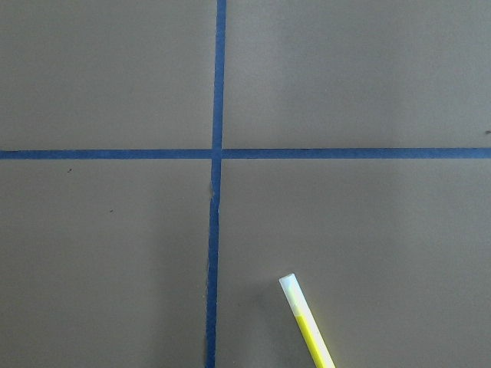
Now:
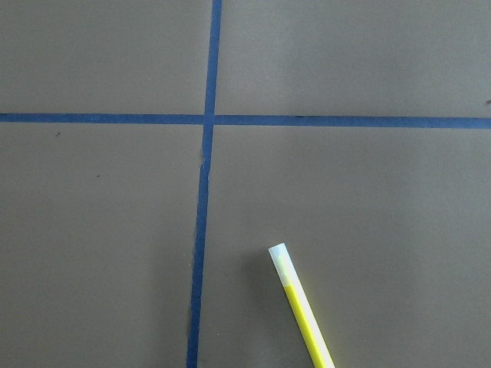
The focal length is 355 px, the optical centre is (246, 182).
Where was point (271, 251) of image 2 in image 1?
[281, 281]
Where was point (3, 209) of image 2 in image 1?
[19, 245]
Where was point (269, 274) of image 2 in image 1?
[280, 304]
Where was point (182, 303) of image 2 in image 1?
[197, 333]
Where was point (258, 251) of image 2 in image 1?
[269, 281]
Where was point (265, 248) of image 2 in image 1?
[276, 279]
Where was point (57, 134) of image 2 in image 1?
[69, 170]
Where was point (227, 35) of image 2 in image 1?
[231, 69]
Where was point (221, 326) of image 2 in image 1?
[236, 354]
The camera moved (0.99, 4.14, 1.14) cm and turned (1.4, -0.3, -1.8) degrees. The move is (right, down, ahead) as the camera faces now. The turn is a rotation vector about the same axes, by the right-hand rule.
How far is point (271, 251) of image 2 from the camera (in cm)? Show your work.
Match in image 1: (281, 281)
Lens distortion: small
Without the rotation = (281, 281) rotated by (-1.4, 0.3, 1.8) degrees = (280, 292)
Shift in y = 292 - 251 = 41 px
Pixels from centre = 292 - 182 = 110 px
Depth = (focal length * move down - pixels from centre * move ahead) / shift = (355 * 4.14 - 110 * 1.14) / 41 = (1469.7 - 125.4) / 41 = 1344.3 / 41 = 32.8 cm
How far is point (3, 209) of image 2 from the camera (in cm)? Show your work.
Match in image 1: (19, 245)
Lens distortion: small
Without the rotation = (19, 245) rotated by (-1.4, 0.3, 1.8) degrees = (19, 247)
Shift in y = 247 - 209 = 38 px
Pixels from centre = 247 - 182 = 65 px
Depth = (focal length * move down - pixels from centre * move ahead) / shift = (355 * 4.14 - 65 * 1.14) / 38 = (1469.7 - 74.1) / 38 = 1395.6 / 38 = 36.7 cm
